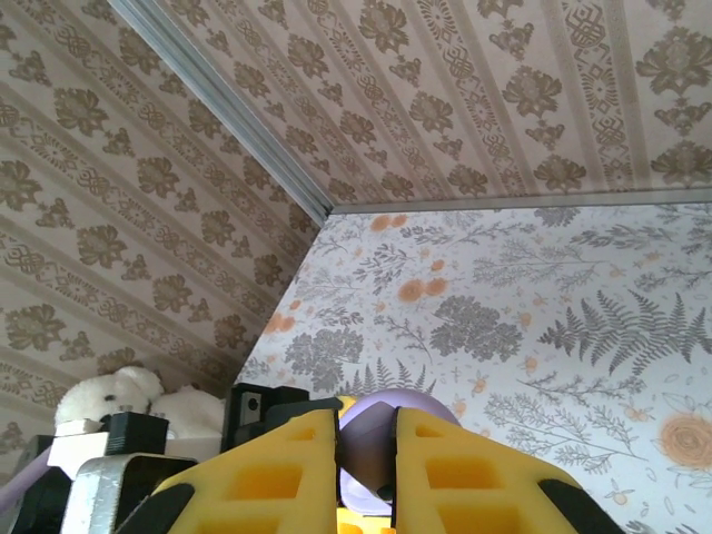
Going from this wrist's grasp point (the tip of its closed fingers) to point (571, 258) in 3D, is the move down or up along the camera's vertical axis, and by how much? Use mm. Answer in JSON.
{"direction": "up", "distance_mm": 46}

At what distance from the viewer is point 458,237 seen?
2.172ft

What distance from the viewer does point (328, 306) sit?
28.89 inches

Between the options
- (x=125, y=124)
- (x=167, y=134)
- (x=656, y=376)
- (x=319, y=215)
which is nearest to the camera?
(x=656, y=376)

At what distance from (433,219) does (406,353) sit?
0.788 ft

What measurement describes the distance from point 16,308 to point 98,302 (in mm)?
100

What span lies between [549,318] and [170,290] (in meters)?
0.588

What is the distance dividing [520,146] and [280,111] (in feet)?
1.337

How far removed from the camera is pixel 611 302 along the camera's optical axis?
0.478 m

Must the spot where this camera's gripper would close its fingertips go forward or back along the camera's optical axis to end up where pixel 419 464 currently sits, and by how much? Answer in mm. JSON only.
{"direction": "back", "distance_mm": 26}

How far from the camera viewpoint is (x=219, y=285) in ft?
2.628

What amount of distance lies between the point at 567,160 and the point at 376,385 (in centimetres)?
39.3

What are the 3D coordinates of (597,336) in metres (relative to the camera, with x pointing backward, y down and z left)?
(-0.464, 0.075, -0.257)

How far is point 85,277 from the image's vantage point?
0.637 meters

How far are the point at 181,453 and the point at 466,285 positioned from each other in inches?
18.65

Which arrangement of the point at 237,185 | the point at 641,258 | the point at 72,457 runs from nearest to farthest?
1. the point at 72,457
2. the point at 641,258
3. the point at 237,185

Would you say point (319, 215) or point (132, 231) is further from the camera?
point (319, 215)

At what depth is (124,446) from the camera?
15.5cm

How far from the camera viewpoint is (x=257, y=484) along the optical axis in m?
0.070

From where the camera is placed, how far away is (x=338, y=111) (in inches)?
27.21

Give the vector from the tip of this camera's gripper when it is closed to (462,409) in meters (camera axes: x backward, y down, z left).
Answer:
(-0.407, 0.130, -0.118)

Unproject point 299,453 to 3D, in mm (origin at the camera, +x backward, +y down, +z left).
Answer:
(-71, 31, 10)

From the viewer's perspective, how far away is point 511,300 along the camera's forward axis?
1.798 feet

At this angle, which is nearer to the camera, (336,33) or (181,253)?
(336,33)

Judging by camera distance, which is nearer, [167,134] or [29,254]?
[29,254]

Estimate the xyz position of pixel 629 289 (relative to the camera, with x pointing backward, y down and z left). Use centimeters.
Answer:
(-47.5, 2.6, -29.8)

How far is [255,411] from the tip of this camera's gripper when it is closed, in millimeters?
142
